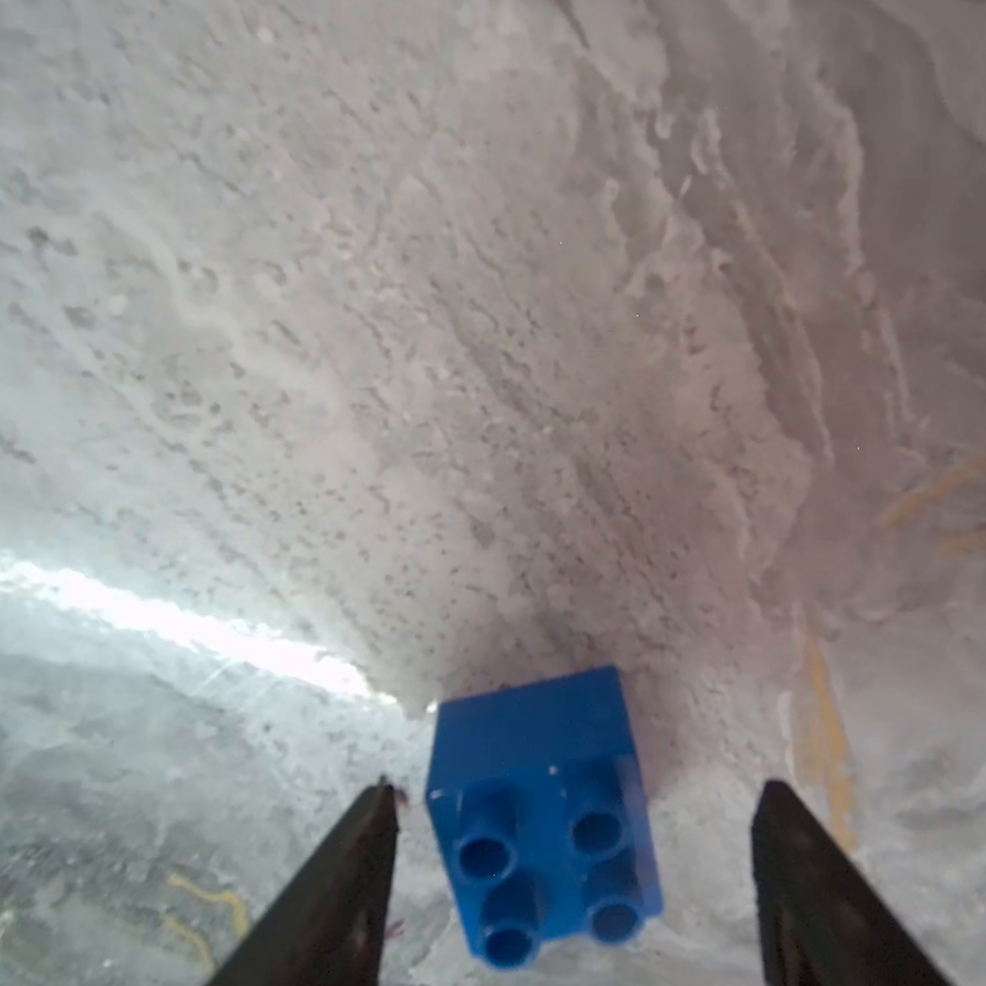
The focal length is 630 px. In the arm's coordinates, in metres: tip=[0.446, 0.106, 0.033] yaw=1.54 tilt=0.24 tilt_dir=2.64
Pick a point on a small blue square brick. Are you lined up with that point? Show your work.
Small blue square brick: pixel (537, 803)
Where the gripper would land: (570, 821)
Offset right in the image ≈ -0.004 m
Offset up in the image ≈ 0.005 m
Image right, in the arm's axes = (cos(yaw), sin(yaw)) = (cos(1.54), sin(1.54)) = (0.031, 1.000)
Image up, in the arm's axes = (-sin(yaw), cos(yaw)) = (-1.000, 0.031)
Move = offset right · image right + offset up · image up = -0.004 · (0.031, 1.000) + 0.005 · (-1.000, 0.031) = (-0.005, -0.004) m
New position = tip + move = (0.446, 0.106) + (-0.005, -0.004) = (0.441, 0.102) m
Length of the move = √((-0.005)² + (-0.004)²) = 0.006 m
Lined up (within 0.02 m)? 0.006 < 0.02, so yes
